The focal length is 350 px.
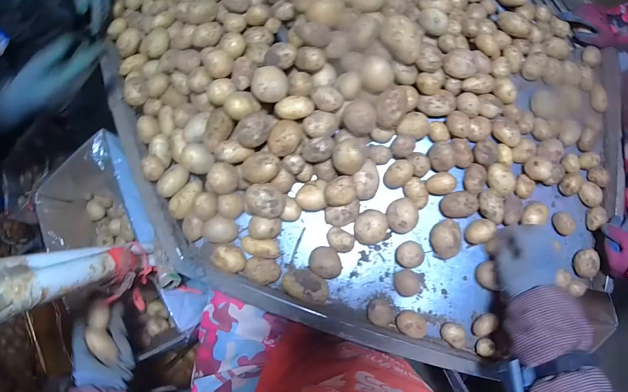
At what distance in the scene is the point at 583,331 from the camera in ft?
1.02

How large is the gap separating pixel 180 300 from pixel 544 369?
56.4 centimetres

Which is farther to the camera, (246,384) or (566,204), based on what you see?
(566,204)

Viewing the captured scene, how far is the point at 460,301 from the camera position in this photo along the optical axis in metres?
0.52

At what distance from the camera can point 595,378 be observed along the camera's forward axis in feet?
0.84

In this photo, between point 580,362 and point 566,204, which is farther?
point 566,204

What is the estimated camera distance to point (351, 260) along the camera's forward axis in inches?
20.82

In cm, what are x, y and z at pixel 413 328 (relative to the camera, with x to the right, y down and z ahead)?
(14.9, 20.3, 48.3)

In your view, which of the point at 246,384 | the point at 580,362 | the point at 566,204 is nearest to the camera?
the point at 580,362

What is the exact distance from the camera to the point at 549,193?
1.734 ft

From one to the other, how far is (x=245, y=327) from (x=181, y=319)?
0.12 meters

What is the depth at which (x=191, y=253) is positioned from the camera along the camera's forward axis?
53.2 cm

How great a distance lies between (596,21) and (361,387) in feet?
2.75

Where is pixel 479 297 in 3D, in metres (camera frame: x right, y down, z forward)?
(0.278, 0.171, 0.517)

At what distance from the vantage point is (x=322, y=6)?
477 mm

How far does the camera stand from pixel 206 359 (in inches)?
19.98

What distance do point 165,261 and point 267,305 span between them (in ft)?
0.57

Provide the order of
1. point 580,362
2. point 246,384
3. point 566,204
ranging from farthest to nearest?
point 566,204
point 246,384
point 580,362

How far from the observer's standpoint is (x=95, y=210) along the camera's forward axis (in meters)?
0.72

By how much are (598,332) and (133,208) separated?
1.04 metres

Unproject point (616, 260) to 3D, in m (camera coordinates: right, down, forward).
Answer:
(0.511, 0.102, 0.410)

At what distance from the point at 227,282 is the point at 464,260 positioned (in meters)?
0.38
